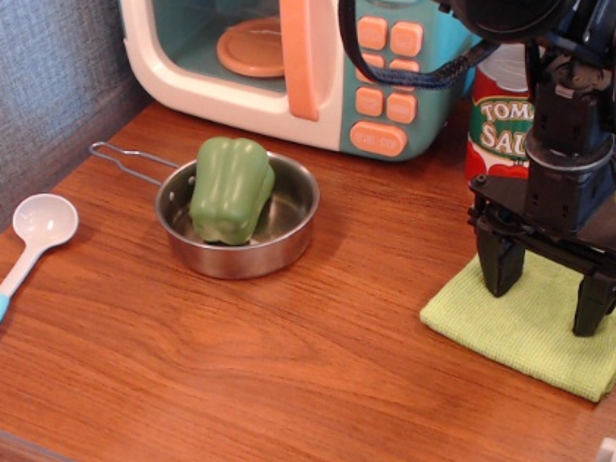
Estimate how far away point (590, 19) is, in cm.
33.6
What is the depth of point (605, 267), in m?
0.441
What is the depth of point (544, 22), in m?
0.305
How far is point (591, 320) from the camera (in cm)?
46.3
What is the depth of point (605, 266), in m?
0.441
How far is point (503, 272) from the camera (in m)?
0.495
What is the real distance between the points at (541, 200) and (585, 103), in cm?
6.3
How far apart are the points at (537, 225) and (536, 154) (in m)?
0.046
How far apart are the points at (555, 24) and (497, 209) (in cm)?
17.5
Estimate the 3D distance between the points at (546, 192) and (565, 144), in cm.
3.2
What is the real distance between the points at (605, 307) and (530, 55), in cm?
13.4
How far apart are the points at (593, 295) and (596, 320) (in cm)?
1.7
